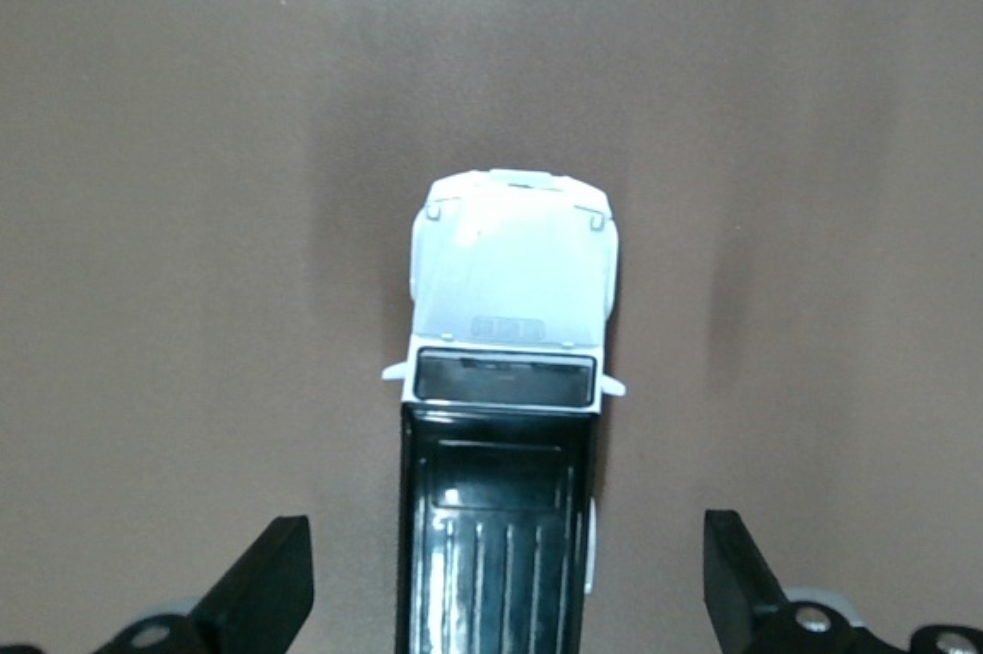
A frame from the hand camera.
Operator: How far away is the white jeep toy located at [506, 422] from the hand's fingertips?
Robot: 37 mm.
